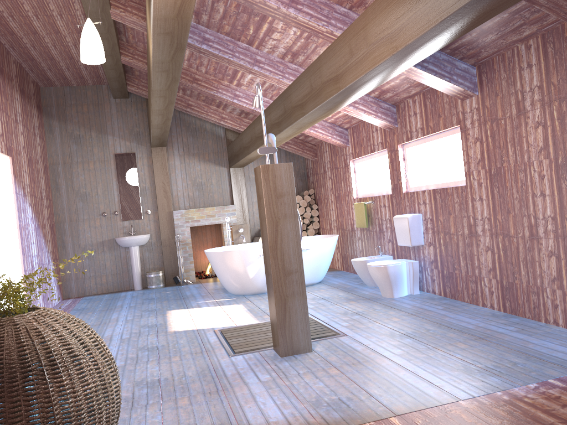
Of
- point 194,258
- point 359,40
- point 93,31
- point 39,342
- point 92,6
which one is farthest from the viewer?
point 194,258

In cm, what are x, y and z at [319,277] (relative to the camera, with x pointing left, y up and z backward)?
(-51, -92, -697)

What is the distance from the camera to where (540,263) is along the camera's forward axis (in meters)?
3.89

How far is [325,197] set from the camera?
8.64m

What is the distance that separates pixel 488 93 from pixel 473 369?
242 cm

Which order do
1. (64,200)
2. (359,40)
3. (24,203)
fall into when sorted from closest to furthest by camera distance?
(359,40) → (24,203) → (64,200)

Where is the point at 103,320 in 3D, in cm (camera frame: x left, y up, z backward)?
(222, -133, -605)

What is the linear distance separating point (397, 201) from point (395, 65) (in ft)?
10.1

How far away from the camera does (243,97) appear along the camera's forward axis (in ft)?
22.9

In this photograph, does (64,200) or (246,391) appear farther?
(64,200)

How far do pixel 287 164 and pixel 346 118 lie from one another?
10.9ft

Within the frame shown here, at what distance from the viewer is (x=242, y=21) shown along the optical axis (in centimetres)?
492

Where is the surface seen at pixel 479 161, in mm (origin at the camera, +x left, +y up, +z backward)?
(-1785, 467, -4479)

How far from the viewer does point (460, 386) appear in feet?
9.28

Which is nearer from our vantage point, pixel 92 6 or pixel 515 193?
pixel 515 193

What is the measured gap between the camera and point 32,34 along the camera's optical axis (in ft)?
20.1

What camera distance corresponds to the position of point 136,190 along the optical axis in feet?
28.6

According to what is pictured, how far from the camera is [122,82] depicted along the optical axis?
304 inches

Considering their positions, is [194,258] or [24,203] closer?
[24,203]

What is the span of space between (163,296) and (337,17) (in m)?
4.95

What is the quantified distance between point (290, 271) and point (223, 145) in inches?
227

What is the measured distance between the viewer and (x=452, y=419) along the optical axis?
2432 millimetres

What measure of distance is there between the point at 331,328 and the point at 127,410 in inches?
78.6
